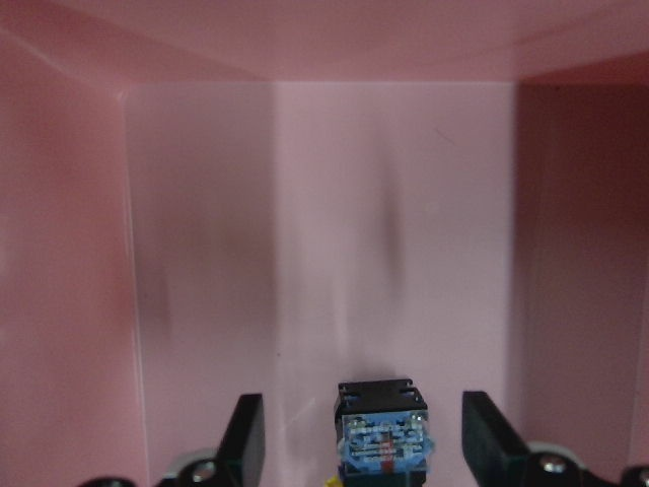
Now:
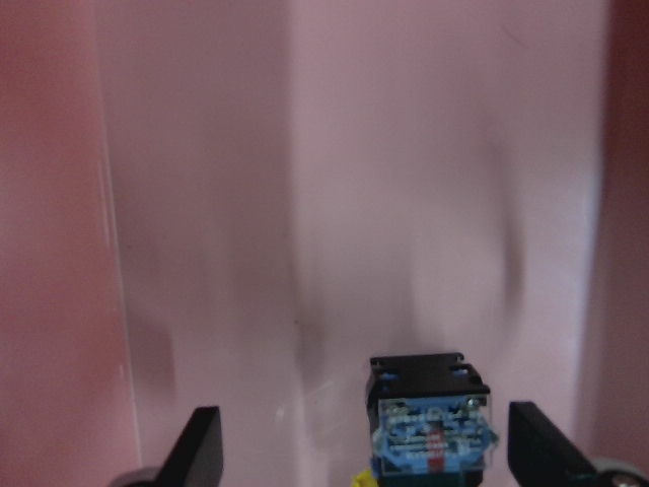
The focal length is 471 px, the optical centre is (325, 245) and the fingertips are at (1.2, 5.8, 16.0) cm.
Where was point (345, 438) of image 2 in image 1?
[319, 452]
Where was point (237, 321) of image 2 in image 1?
[232, 354]
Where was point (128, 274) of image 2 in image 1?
[144, 317]
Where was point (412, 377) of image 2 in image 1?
[369, 397]
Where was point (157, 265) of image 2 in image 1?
[168, 309]
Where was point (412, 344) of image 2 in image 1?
[371, 372]
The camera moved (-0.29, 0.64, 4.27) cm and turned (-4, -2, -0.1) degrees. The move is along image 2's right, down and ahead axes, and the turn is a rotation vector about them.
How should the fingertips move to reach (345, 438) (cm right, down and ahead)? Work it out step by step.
Match in image 1: (319, 452)
Lens distortion: small
Without the rotation = (319, 452) rotated by (4, 2, 0.1) degrees = (335, 414)
Disparity in y = 414 - 438 = -24 px
Pixels from centre = 414 - 245 = 169 px
Depth = (focal length * move down - pixels from centre * move ahead) / disparity = (471 * 0.64 - 169 * 4.27) / (-24) = (301.44 - 721.63) / (-24) = -420.19 / (-24) = 17.5 cm
Right of the camera = (x - centre x) * depth / focal length = (345 - 325) * 17.5 / 471 = 0.7 cm
Down from the camera = (y - centre y) * depth / focal length = (438 - 245) * 17.5 / 471 = 7.2 cm
Offset = (right, down, depth) - fingertips = (0.7, 7.2, 17.5) - (1.2, 5.8, 16.0) = (-0.5, 1.4, 1.5) cm
Would the fingertips close on that exact spot? maybe
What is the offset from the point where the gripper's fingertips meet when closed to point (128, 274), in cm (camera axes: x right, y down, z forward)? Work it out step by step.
Match in image 1: (144, 317)
Lens distortion: small
Without the rotation = (144, 317) rotated by (4, 2, 0.1) degrees = (164, 283)
Disparity in x = 164 - 128 = 36 px
Pixels from centre = 164 - 325 = -161 px
Depth = (focal length * move right - pixels from centre * move ahead) / disparity = (471 * (-0.29) - (-161) * 4.27) / 36 = (-136.59 - (-687.47)) / 36 = 550.88 / 36 = 15.3 cm
Right of the camera = (x - centre x) * depth / focal length = (128 - 325) * 15.3 / 471 = -6.4 cm
Down from the camera = (y - centre y) * depth / focal length = (274 - 245) * 15.3 / 471 = 0.9 cm
Offset = (right, down, depth) - fingertips = (-6.4, 0.9, 15.3) - (1.2, 5.8, 16.0) = (-7.6, -4.9, -0.7) cm
Would the fingertips close on that exact spot? no
